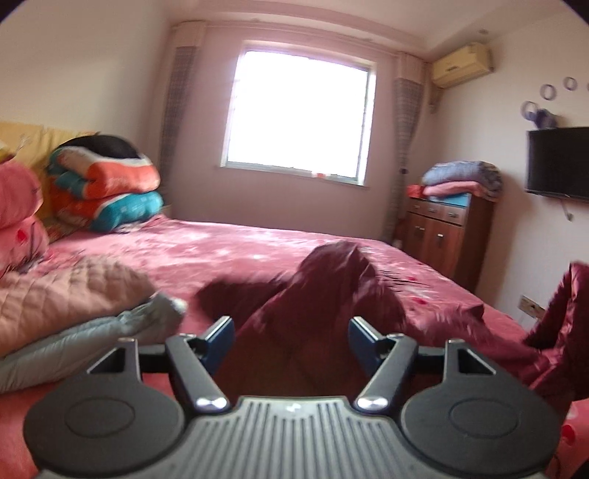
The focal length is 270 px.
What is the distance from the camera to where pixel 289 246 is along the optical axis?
4.030 ft

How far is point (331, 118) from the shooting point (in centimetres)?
236.6

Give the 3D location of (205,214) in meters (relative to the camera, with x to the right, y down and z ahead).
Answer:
(-0.783, -0.395, 2.379)

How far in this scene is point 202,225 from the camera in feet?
4.895

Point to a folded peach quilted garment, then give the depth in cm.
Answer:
[66,294], 32.3 cm

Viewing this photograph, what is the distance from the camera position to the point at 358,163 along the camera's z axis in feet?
8.183

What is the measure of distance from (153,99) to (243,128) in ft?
2.997

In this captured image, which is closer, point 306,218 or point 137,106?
point 137,106

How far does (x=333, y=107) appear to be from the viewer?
2.340 metres

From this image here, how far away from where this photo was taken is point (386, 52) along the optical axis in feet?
6.812

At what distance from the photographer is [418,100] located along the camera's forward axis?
216.6cm

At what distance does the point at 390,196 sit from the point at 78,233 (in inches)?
98.73

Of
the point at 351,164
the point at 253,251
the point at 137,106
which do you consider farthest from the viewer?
the point at 351,164

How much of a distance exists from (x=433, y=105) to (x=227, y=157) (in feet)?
7.051

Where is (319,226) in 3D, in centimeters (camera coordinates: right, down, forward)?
(26.1, -29.2, 253.6)

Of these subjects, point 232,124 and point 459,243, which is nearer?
point 459,243

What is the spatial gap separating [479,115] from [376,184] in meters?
1.219

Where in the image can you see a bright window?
[298,114]

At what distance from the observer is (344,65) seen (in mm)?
2224

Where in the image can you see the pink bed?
(257, 247)
